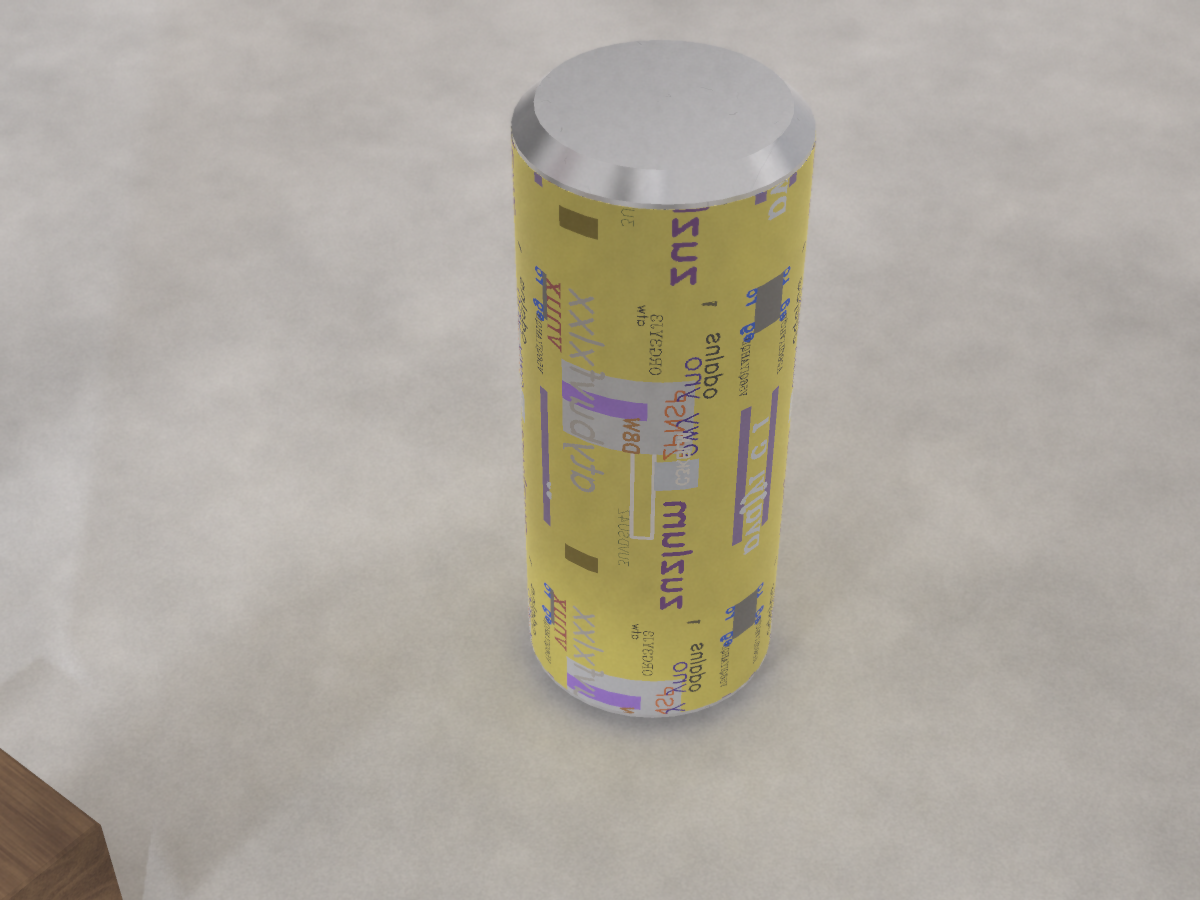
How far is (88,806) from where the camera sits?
0.36 metres

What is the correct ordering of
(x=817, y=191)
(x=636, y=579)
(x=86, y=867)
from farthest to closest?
(x=817, y=191), (x=636, y=579), (x=86, y=867)

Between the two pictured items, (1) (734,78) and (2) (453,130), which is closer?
(1) (734,78)

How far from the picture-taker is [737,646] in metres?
0.36

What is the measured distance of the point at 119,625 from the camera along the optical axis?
39.6cm

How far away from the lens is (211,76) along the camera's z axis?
1.925 feet

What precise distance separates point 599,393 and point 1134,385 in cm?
20.1

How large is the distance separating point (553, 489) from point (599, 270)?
0.06m

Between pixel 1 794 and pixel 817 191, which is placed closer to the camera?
pixel 1 794

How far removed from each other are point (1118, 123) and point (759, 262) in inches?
11.98

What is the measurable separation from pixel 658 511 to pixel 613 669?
4.6cm

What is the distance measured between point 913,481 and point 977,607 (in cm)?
4.4

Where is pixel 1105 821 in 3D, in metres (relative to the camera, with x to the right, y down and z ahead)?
(0.101, 0.074, 0.355)

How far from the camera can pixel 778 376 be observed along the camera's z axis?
32.6cm

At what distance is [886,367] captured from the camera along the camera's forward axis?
467 mm

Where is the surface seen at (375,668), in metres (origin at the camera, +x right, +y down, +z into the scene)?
(-0.049, 0.048, 0.386)

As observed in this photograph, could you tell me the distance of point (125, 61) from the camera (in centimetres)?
59.4

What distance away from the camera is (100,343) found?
0.47 meters

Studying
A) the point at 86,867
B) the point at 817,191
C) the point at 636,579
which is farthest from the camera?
the point at 817,191

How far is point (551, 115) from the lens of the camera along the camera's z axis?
0.991 feet

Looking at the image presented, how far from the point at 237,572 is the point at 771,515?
0.433 ft

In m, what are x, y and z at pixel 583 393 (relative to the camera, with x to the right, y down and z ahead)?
(-0.003, -0.010, 0.319)
